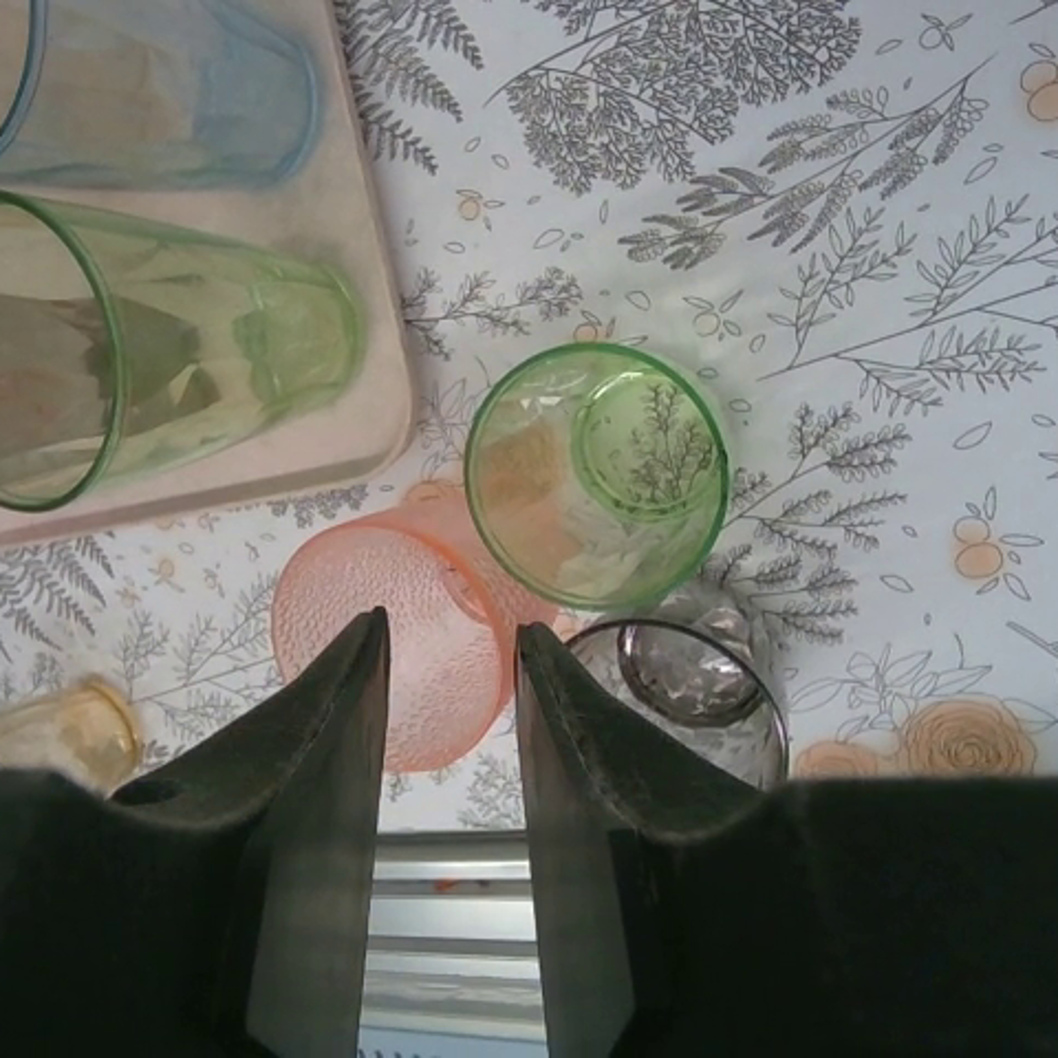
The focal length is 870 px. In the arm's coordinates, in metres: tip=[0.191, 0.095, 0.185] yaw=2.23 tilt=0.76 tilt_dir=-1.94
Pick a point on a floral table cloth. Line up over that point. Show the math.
Floral table cloth: at (876, 214)
Spot straight below the gripper: (676, 476)
Offset right in the image ≈ 0.055 m
Offset up in the image ≈ 0.085 m
Image right, in the arm's axes = (cos(yaw), sin(yaw)) = (cos(2.23), sin(2.23)) = (-0.612, 0.790)
Image up, in the arm's axes = (-sin(yaw), cos(yaw)) = (-0.790, -0.612)
Move = offset right × image right + offset up × image up = 0.055 × (-0.612, 0.790) + 0.085 × (-0.790, -0.612) = (-0.101, -0.009) m
New position = tip + move = (0.191, 0.095) + (-0.101, -0.009) = (0.090, 0.086) m
Length of the move = √((-0.101)² + (-0.009)²) = 0.101 m
Lined up before the move (within 0.02 m)? 0.101 ≥ 0.02, so no
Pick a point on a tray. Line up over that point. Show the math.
Tray: at (320, 219)
Spot straight below the gripper: (676, 476)
Offset right in the image ≈ -0.140 m
Offset up in the image ≈ 0.091 m
Image right, in the arm's axes = (cos(yaw), sin(yaw)) = (cos(2.23), sin(2.23)) = (-0.612, 0.790)
Image up, in the arm's axes = (-sin(yaw), cos(yaw)) = (-0.790, -0.612)
Move = offset right × image right + offset up × image up = -0.140 × (-0.612, 0.790) + 0.091 × (-0.790, -0.612) = (0.014, -0.166) m
New position = tip + move = (0.191, 0.095) + (0.014, -0.166) = (0.205, -0.071) m
Length of the move = √(0.014² + (-0.166)²) = 0.167 m
Lined up before the move (within 0.02 m)? 0.167 ≥ 0.02, so no
